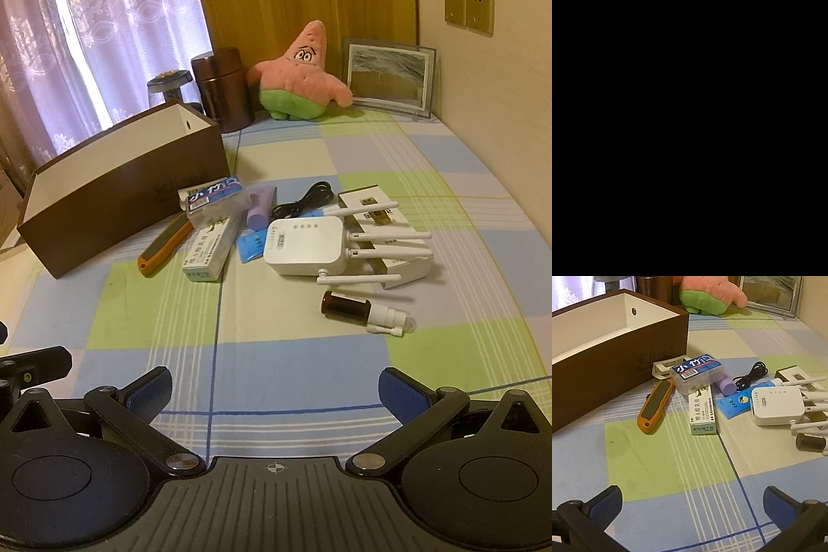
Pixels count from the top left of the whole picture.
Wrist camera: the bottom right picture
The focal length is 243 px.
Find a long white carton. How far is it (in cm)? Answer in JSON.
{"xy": [703, 412], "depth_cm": 37.7}
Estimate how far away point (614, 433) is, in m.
0.37
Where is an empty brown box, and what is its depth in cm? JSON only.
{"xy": [596, 366], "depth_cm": 35.2}
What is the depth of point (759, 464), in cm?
34.8
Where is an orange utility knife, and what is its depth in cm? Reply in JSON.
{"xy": [656, 407], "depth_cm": 39.1}
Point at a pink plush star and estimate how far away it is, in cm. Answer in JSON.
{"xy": [711, 285], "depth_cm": 59.8}
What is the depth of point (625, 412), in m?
0.40
